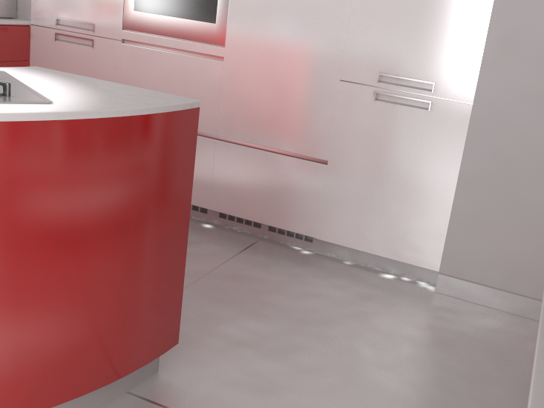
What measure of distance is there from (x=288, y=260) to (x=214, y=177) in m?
0.58

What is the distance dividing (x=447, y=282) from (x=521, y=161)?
63 cm

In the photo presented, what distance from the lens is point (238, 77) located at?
316cm

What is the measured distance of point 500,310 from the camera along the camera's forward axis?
113 inches

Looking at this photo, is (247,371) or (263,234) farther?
(263,234)

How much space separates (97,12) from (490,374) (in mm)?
2554

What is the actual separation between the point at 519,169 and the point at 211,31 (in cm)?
156

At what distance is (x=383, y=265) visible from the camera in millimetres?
3122

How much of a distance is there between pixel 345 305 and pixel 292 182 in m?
0.71

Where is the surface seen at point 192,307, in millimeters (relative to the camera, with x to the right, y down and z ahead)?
(-305, 399, 2574)

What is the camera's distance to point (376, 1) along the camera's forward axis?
9.16ft

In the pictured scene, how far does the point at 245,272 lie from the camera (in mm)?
2937

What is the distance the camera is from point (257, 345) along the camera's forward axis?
7.74 ft

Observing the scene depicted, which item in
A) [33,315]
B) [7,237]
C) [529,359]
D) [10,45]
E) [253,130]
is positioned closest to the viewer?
[7,237]

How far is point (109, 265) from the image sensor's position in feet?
5.76

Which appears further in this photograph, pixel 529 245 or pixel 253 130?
pixel 253 130

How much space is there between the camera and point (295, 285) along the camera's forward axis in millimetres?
2863

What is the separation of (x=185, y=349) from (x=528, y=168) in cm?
156

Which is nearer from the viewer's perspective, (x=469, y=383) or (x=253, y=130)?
(x=469, y=383)

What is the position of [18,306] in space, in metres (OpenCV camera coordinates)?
(-0.60, 0.24, 1.61)

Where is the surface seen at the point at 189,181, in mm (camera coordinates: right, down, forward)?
(-242, -67, 1947)

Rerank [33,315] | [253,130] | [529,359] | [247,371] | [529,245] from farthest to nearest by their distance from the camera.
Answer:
1. [253,130]
2. [529,245]
3. [529,359]
4. [247,371]
5. [33,315]

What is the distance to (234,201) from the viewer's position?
3.33 meters
